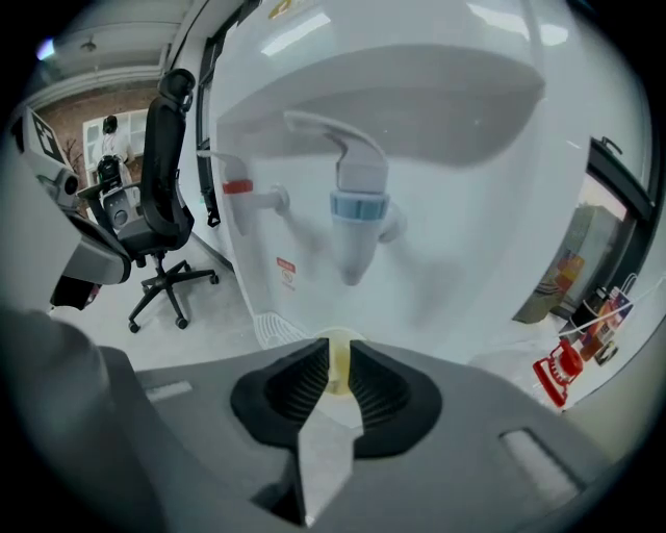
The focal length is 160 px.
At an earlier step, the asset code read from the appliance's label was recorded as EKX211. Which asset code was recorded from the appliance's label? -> EKX211
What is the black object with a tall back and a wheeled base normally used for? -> It is normally used for sitting, typically at a desk.
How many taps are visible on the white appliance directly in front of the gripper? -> Two taps
Say the depth of the surface at (424, 300). In metres, please. Digits only. -> 0.109
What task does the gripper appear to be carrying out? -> Getting water from a dispenser
